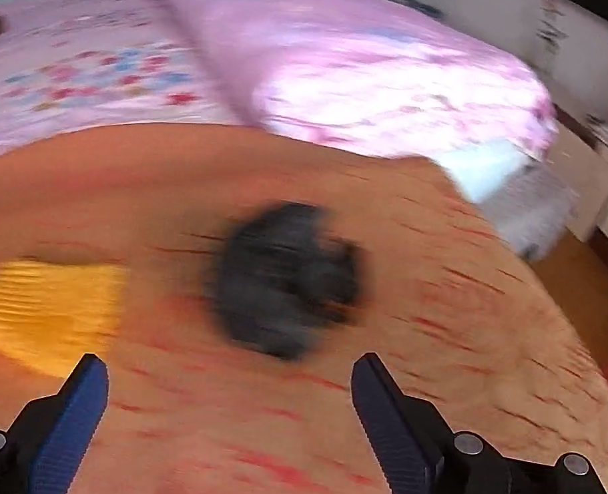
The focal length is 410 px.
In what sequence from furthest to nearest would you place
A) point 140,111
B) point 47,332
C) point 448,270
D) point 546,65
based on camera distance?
point 546,65 > point 140,111 > point 448,270 > point 47,332

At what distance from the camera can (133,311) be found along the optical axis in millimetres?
207

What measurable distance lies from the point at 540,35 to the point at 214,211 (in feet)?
6.37

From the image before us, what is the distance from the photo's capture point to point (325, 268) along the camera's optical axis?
0.20 metres

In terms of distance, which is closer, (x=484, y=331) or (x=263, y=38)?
(x=484, y=331)

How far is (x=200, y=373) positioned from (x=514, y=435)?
17.8 centimetres

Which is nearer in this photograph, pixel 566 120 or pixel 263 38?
pixel 263 38

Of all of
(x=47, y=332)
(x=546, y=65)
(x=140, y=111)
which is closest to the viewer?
(x=47, y=332)

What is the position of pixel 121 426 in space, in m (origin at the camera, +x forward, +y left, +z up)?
(0.161, 0.080, -0.082)

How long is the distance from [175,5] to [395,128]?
2.679ft

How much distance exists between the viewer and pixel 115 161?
1.040ft

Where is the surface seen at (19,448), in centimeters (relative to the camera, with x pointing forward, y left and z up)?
(5.9, 5.4, -4.0)

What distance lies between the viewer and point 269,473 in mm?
162

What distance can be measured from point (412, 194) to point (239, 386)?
0.22 meters

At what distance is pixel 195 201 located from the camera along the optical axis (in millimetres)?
281

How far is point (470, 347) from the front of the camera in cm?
23.3

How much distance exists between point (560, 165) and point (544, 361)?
154.0 cm

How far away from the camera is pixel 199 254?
0.25 m

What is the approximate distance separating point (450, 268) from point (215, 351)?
0.562 feet

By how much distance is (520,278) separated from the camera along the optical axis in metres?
0.29

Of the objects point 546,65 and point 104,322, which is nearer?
point 104,322

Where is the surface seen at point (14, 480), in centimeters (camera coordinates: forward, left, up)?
(5.2, 5.1, -4.3)

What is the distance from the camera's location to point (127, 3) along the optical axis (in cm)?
128.2
